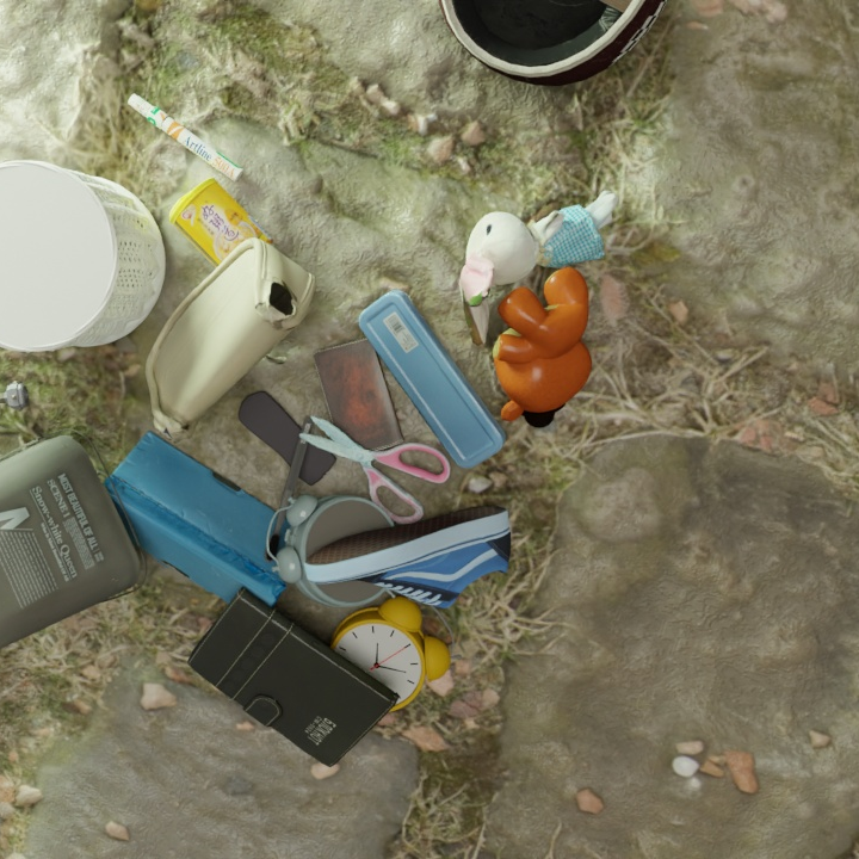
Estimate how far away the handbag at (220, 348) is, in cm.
111.4
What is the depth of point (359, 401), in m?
1.20
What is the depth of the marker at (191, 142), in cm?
119.5
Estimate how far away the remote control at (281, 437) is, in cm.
122.8
